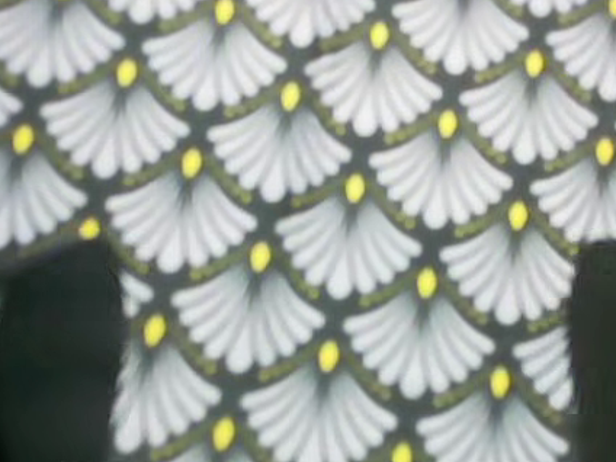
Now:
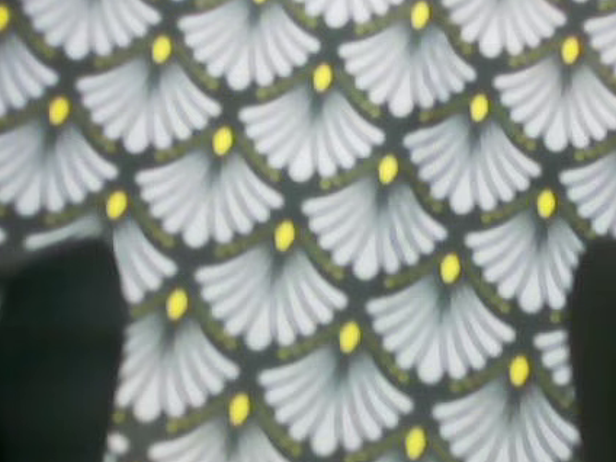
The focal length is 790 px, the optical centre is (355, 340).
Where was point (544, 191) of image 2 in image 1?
[515, 202]
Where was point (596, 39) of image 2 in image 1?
[559, 52]
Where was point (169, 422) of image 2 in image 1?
[151, 450]
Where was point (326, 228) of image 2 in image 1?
[298, 247]
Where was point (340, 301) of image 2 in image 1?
[318, 320]
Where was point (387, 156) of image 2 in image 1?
[354, 175]
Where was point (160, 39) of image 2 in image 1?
[125, 63]
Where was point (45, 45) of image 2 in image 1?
[7, 73]
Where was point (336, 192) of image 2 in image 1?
[307, 210]
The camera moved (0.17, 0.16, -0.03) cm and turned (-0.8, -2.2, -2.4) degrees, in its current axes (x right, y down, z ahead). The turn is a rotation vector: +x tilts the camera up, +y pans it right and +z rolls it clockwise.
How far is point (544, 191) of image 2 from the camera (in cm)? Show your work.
Match in image 1: (515, 202)
Lens distortion: small
With the camera's turn undone = (515, 202) rotated by (0.8, 2.2, 2.4) degrees = (553, 197)
Disparity in x = 553 - 544 = 9 px, too small to triangulate
Depth by eye ≈ 18.6 cm
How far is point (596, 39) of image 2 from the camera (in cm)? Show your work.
Match in image 1: (559, 52)
Lens distortion: small
With the camera's turn undone = (559, 52) rotated by (0.8, 2.2, 2.4) degrees = (605, 46)
Disparity in x = 605 - 596 = 9 px, too small to triangulate
Depth by eye ≈ 19.3 cm
